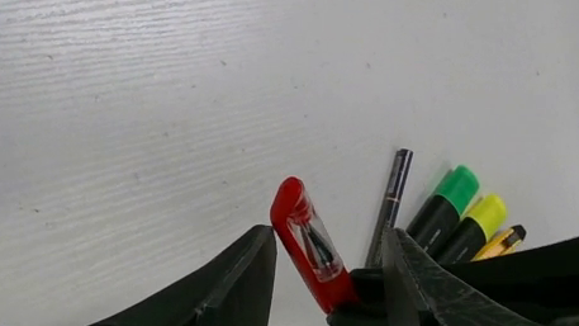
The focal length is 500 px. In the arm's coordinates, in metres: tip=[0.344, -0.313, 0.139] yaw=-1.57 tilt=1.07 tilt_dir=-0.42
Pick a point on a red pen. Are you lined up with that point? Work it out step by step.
Red pen: pixel (299, 226)
Going straight down, the gripper lands at: (327, 236)
Error right in the image ≈ -0.012 m
Error up in the image ≈ 0.003 m
Image right, in the arm's axes = (cos(yaw), sin(yaw)) = (cos(-1.57), sin(-1.57)) = (0.001, -1.000)
Image up, in the arm's axes = (-sin(yaw), cos(yaw)) = (1.000, 0.001)
Move = error right · image right + error up · image up = -0.012 · (0.001, -1.000) + 0.003 · (1.000, 0.001) = (0.003, 0.012) m
New position = tip + move = (0.344, -0.313) + (0.003, 0.012) = (0.347, -0.301) m
Distance to move = √(0.003² + 0.012²) = 0.012 m
Lined up (within 0.02 m)? 0.012 < 0.02, so yes
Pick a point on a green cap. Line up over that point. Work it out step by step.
Green cap: pixel (460, 184)
Going straight down, the gripper lands at: (327, 236)
Error right in the image ≈ 0.190 m
Error up in the image ≈ 0.022 m
Image right, in the arm's axes = (cos(yaw), sin(yaw)) = (cos(-1.57), sin(-1.57)) = (0.001, -1.000)
Image up, in the arm's axes = (-sin(yaw), cos(yaw)) = (1.000, 0.001)
Move = error right · image right + error up · image up = 0.190 · (0.001, -1.000) + 0.022 · (1.000, 0.001) = (0.022, -0.190) m
New position = tip + move = (0.344, -0.313) + (0.022, -0.190) = (0.366, -0.503) m
Distance to move = √(0.022² + (-0.190)²) = 0.191 m
Already lined up (within 0.02 m)? 0.191 ≥ 0.02, so no
